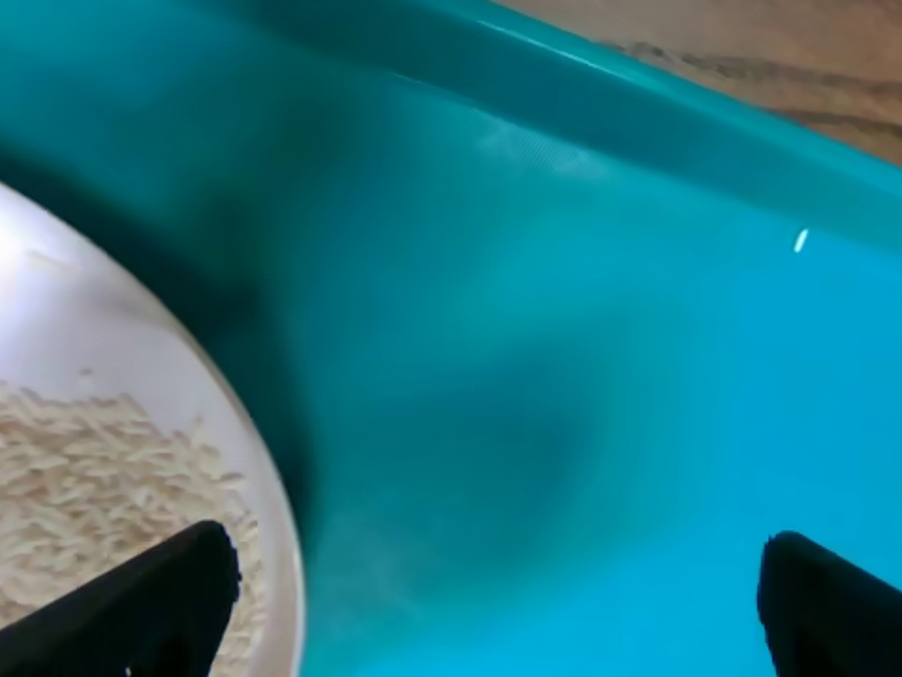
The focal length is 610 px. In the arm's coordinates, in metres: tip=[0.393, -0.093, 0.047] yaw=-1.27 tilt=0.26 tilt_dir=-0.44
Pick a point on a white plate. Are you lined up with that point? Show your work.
White plate: at (29, 313)
Where the gripper would land: (457, 427)
Offset right in the image ≈ -0.083 m
Offset up in the image ≈ 0.032 m
Image right, in the arm's axes = (cos(yaw), sin(yaw)) = (cos(-1.27), sin(-1.27)) = (0.296, -0.955)
Image up, in the arm's axes = (-sin(yaw), cos(yaw)) = (0.955, 0.296)
Move = offset right · image right + offset up · image up = -0.083 · (0.296, -0.955) + 0.032 · (0.955, 0.296) = (0.006, 0.089) m
Target = tip + move = (0.393, -0.093) + (0.006, 0.089) = (0.399, -0.004) m
Distance to move = √(0.006² + 0.089²) = 0.089 m
Lined up (within 0.02 m)? 0.089 ≥ 0.02, so no
